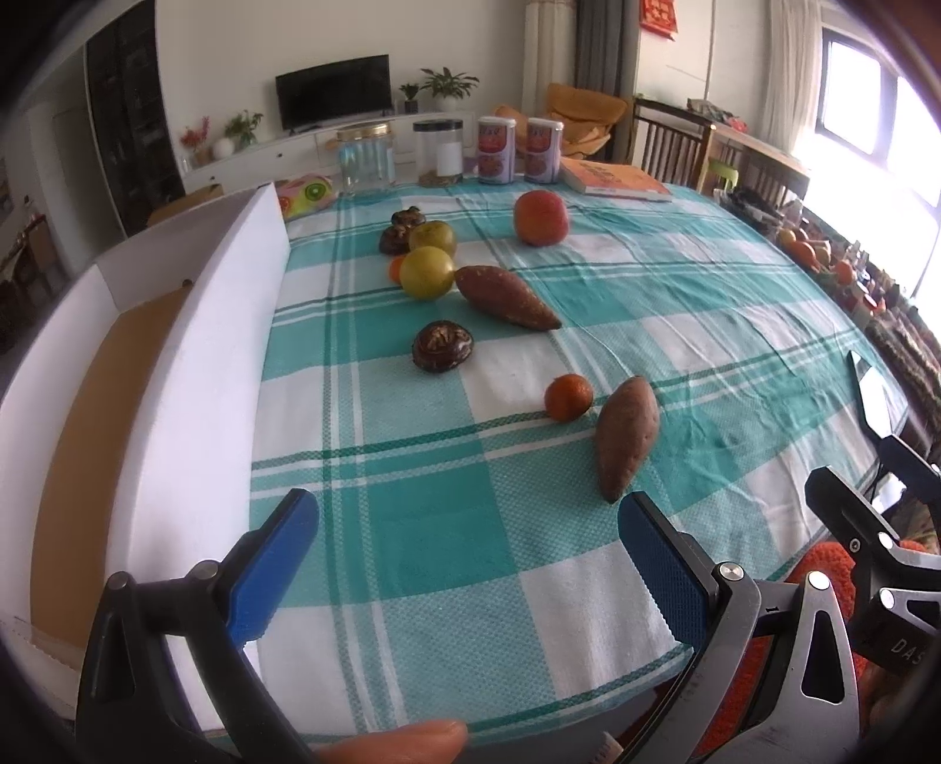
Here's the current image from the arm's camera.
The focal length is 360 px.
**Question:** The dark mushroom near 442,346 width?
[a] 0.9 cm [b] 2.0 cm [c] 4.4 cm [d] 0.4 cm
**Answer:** [c]

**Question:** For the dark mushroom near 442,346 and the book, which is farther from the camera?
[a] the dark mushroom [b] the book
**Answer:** [b]

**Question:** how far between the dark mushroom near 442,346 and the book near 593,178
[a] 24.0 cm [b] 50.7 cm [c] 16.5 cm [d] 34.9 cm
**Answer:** [b]

